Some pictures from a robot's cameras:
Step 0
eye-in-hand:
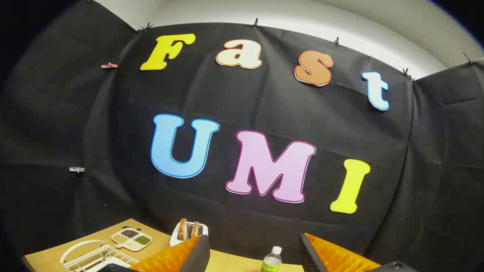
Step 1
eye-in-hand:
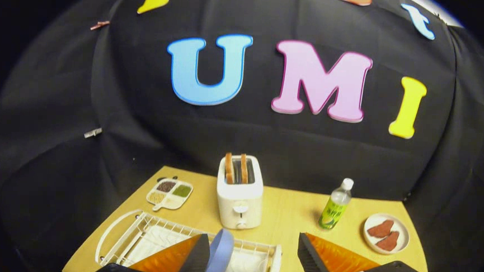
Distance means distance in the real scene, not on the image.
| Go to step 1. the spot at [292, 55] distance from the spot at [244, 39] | 180mm |
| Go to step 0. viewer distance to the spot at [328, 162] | 746mm |
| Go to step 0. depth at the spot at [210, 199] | 746mm |
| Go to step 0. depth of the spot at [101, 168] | 799mm |
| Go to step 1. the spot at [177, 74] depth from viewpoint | 657mm |
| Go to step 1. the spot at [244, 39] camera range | 567mm |
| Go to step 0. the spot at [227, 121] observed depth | 807mm |
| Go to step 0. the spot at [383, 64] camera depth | 826mm |
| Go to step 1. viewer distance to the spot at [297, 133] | 654mm |
